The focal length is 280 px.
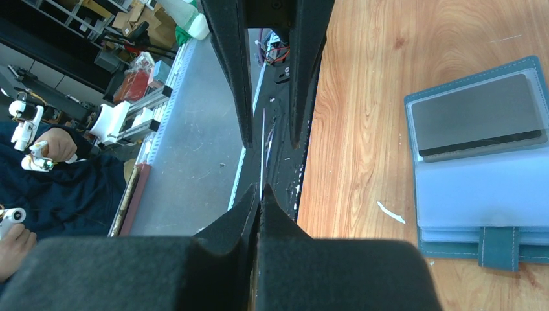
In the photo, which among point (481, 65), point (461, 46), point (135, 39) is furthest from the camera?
point (135, 39)

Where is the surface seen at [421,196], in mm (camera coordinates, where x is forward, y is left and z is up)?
(242, -131, -37)

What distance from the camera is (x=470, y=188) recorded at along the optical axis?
22.0cm

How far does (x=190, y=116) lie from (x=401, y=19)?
1.544ft

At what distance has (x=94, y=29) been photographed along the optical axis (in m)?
3.811

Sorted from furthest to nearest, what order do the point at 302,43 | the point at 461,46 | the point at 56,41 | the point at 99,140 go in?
the point at 56,41 > the point at 99,140 > the point at 461,46 > the point at 302,43

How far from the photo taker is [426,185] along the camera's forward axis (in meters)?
0.244

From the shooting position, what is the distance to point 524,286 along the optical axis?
7.44 inches

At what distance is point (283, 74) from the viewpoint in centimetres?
45.7

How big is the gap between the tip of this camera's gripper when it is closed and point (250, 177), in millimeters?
271

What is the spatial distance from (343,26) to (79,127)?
0.906 metres

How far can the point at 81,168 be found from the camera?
1016 millimetres

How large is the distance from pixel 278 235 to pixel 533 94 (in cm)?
25.2

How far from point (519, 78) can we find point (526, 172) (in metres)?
0.078

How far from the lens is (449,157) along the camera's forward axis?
0.243m

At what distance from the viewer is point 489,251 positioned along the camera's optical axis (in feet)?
0.638

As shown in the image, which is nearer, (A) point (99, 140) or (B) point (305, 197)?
(B) point (305, 197)

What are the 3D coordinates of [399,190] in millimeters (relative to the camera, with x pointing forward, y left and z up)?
(269, -124, -35)

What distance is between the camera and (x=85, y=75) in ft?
11.975

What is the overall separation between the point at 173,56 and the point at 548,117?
145.45 inches

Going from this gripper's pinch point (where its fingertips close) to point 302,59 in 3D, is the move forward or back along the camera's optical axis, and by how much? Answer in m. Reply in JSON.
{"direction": "back", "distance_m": 0.025}

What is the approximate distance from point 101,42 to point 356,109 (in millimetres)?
4623

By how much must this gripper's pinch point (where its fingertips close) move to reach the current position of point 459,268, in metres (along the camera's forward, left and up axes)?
(0.066, -0.153, -0.070)

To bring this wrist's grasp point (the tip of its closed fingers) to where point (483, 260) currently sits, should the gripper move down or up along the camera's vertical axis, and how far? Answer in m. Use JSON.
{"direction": "down", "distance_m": 0.056}

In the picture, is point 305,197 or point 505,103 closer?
point 505,103

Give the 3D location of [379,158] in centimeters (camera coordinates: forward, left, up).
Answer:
(29.6, -11.5, -0.5)
